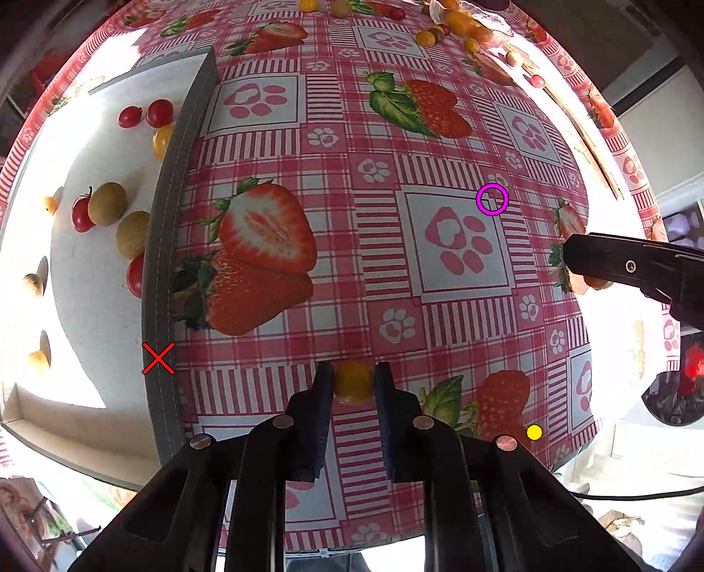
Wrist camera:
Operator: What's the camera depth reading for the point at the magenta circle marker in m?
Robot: 0.165 m
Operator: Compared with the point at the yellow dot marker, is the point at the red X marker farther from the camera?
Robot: No
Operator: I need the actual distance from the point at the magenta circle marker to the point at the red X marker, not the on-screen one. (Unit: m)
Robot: 0.221 m
